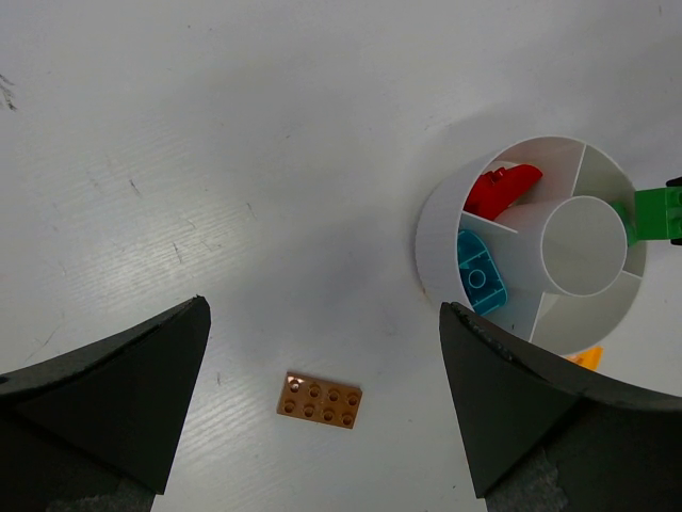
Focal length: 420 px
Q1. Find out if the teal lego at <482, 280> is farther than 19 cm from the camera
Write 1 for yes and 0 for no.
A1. 1

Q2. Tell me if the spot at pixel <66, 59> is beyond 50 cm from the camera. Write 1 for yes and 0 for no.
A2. 0

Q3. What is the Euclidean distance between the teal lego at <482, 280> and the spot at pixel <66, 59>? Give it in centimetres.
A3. Approximately 33.8 cm.

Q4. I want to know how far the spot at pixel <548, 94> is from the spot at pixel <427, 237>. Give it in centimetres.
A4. That's roughly 19.4 cm.

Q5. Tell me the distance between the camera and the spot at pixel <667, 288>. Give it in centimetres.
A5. I'd estimate 40.7 cm.

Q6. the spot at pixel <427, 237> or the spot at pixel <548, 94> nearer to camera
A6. The spot at pixel <427, 237> is in front.

